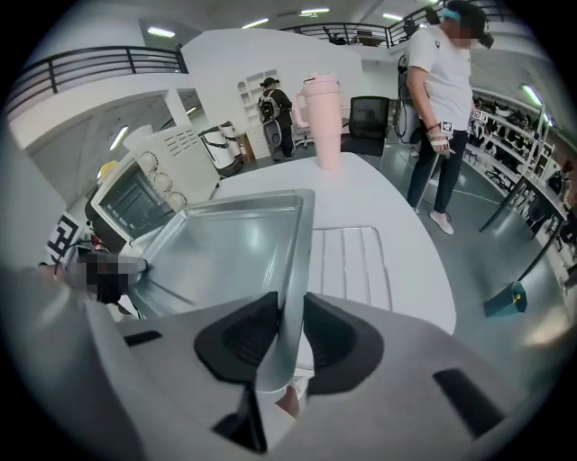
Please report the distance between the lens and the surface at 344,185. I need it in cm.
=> The depth is 31.7 centimeters.
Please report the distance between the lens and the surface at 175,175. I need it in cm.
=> The depth is 27.5 centimeters.
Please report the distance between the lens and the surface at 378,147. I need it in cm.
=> The depth is 118.9 centimeters.
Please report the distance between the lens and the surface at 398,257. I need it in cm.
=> The depth is 17.0 centimeters.
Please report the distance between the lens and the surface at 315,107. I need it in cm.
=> The depth is 26.7 centimeters.
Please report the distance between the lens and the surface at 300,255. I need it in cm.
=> The depth is 12.5 centimeters.
